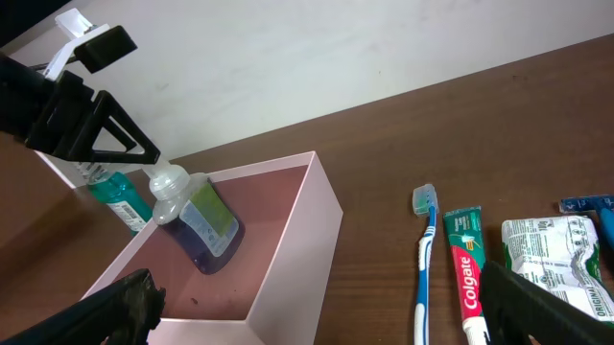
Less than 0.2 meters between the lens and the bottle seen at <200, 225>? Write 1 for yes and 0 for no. 0
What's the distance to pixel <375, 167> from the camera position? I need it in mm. Roughly 430 millimeters.
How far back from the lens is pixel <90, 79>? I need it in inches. Roughly 28.0 inches.
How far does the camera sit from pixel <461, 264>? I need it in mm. Roughly 245 millimeters.
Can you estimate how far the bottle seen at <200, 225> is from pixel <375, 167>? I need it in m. Roughly 0.238 meters.
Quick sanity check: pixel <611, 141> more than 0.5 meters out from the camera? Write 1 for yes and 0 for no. 0
